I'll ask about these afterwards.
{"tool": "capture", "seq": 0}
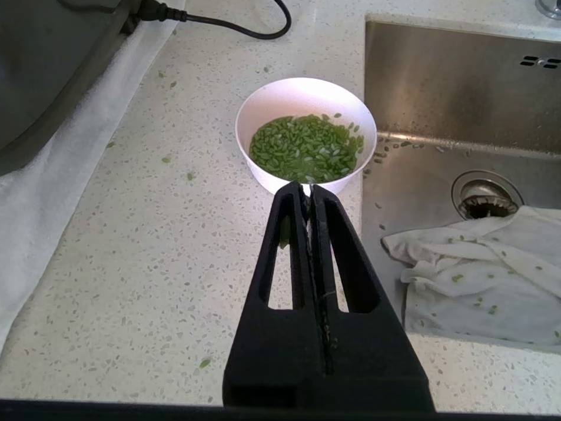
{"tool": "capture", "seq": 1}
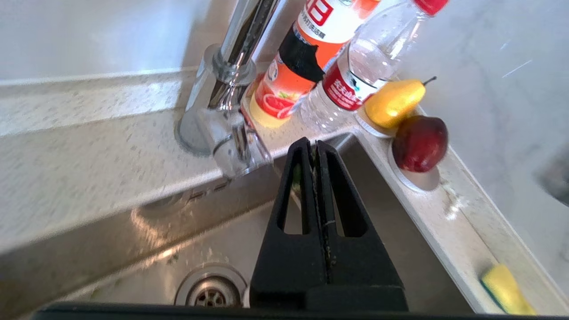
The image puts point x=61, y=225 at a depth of 22.0 cm.
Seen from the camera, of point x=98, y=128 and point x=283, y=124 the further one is point x=283, y=124.
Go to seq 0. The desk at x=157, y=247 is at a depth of 33.6 cm.
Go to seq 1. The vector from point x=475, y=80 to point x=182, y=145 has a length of 41.8 cm.
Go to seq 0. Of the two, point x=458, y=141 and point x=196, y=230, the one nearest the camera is point x=196, y=230.
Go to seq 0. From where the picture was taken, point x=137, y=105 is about 41.5 cm away.
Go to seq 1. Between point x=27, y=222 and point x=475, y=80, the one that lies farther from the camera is point x=475, y=80.
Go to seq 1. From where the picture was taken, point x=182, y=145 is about 29.5 cm away.
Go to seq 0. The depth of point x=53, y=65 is 28.1 cm.
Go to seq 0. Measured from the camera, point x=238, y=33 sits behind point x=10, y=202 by 13.0 cm.
